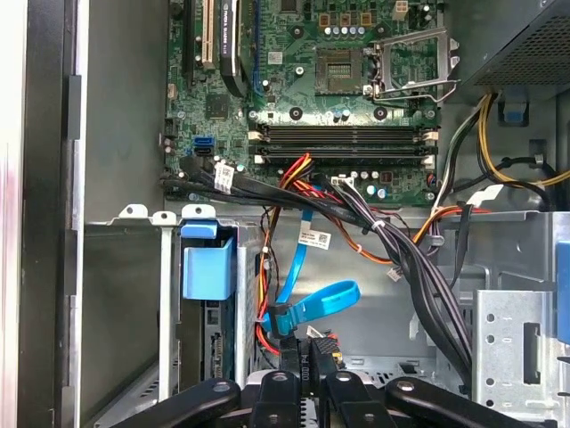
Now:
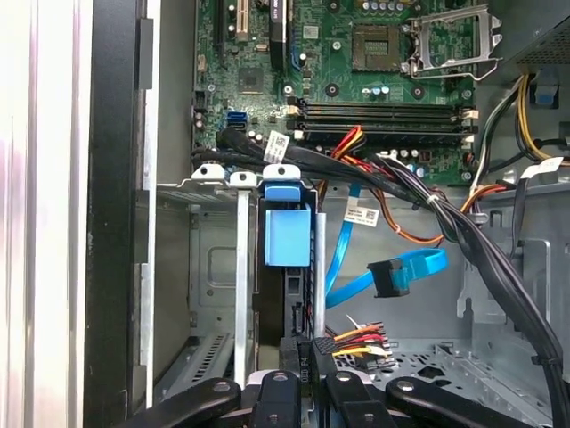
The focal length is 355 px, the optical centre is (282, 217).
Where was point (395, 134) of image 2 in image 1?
[352, 158]
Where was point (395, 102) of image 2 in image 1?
[358, 123]
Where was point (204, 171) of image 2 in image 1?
[130, 211]
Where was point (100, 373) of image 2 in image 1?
[31, 393]
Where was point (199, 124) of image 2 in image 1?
[167, 150]
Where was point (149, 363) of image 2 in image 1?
[77, 384]
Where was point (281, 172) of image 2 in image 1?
[198, 211]
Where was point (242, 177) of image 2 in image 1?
[163, 216]
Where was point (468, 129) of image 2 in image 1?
[429, 151]
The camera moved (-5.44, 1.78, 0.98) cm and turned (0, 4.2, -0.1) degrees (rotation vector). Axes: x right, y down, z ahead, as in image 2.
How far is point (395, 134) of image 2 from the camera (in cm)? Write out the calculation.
In image 1: (352, 158)
Lens distortion: small
Corrected for the turn = (352, 158) rotated by (0, -4.2, 0.1) degrees = (325, 159)
Disparity in x = 325 - 395 = -70 px
Pixels from centre = 325 - 282 = 43 px
Depth = (focal length × move right - pixels from centre × move ahead) / disparity = (355 × (-5.44) - 43 × 0.98) / (-70) = (-1931.2 - 42.14) / (-70) = -1973.34 / (-70) = 28.2 cm
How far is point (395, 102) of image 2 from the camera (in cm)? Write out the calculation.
In image 1: (358, 123)
Lens distortion: small
Corrected for the turn = (358, 123) rotated by (0, -4.2, 0.1) degrees = (331, 124)
Disparity in x = 331 - 395 = -64 px
Pixels from centre = 331 - 282 = 49 px
Depth = (focal length × move right - pixels from centre × move ahead) / disparity = (355 × (-5.44) - 49 × 0.98) / (-64) = (-1931.2 - 48.02) / (-64) = -1979.22 / (-64) = 30.9 cm
